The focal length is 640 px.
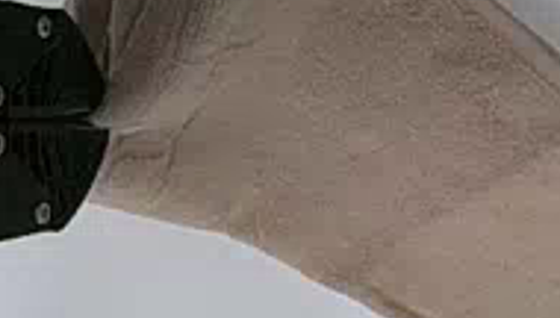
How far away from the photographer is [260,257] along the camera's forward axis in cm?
38.0

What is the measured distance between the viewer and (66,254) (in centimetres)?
39.3

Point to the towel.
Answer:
[425, 131]

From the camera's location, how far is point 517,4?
26.1cm

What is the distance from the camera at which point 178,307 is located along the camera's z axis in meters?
0.418

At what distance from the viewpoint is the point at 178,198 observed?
305 mm

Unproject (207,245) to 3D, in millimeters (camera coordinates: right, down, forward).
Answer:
(-41, 49, 377)

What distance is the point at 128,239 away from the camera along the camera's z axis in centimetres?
38.0

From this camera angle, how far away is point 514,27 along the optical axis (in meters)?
0.255

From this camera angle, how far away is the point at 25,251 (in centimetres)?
39.4
